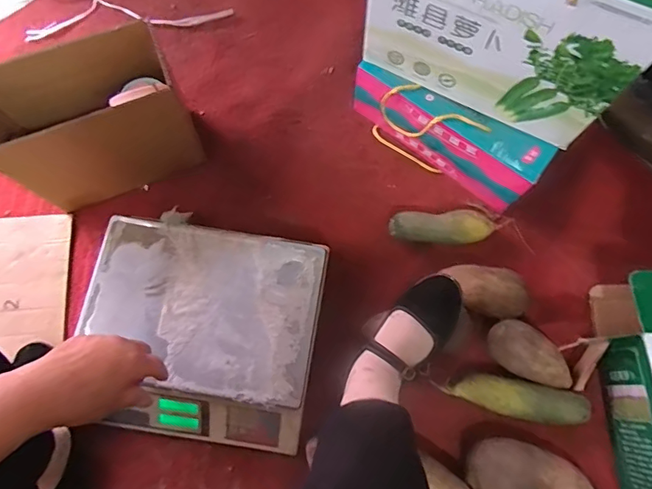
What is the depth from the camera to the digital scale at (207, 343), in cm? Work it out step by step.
Edge pixels: (80, 313), (313, 351)
Actual size parallel to the image plane ≈ 35.8 cm
Size in the image = √((313 − 80)² + (351 − 313)²) = 236 px
Focal length ≈ 470 px
Depth = focal length × actual size / size in the image = 470 × 35.8 / 236 = 71.3 cm
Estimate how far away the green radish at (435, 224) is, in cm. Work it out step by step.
Edge pixels: (387, 226), (496, 226)
Actual size parallel to the image plane ≈ 18.3 cm
Size in the image = 496 − 387 = 109 px
Depth = focal length × actual size / size in the image = 470 × 18.3 / 109 = 78.9 cm
